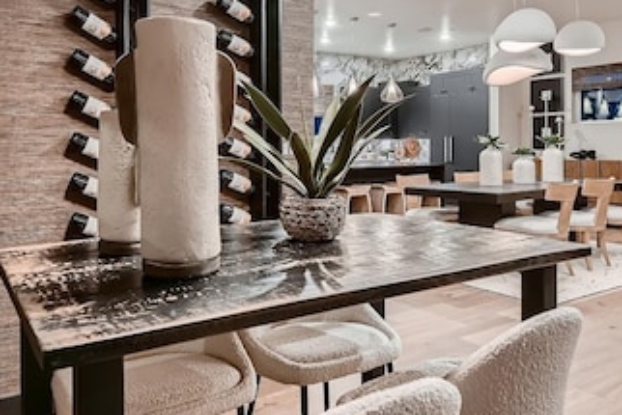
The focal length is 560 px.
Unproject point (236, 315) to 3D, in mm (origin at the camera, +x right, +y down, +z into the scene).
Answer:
(-105, 146, 791)

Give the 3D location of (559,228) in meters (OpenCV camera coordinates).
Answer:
(1.90, 0.14, 4.48)

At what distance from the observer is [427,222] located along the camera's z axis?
1.65 metres

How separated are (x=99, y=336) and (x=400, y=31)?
810cm

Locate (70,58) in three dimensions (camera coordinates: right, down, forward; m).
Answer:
(-0.95, -0.59, 2.10)

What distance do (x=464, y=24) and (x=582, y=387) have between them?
241 inches

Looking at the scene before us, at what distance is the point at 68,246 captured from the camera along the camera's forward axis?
1273 millimetres

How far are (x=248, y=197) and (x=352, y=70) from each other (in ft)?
25.0

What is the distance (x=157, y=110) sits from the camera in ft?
2.93

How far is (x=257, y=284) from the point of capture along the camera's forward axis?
94 centimetres

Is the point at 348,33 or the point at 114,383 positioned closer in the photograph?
the point at 114,383

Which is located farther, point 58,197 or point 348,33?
point 348,33

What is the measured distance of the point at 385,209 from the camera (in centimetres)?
583

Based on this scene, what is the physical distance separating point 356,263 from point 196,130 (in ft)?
1.34

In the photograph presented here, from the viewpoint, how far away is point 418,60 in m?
10.4

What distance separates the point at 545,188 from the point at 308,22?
2.78 meters

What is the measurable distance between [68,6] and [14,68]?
13.0 inches

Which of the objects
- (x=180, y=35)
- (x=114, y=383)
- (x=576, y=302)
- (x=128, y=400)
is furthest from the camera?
(x=576, y=302)

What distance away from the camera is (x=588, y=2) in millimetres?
6723

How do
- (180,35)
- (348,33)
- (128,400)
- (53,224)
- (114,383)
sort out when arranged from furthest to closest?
(348,33) → (53,224) → (128,400) → (180,35) → (114,383)

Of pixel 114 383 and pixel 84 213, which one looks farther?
pixel 84 213

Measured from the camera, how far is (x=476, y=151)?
925 cm

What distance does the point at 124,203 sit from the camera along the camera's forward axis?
1.14 meters
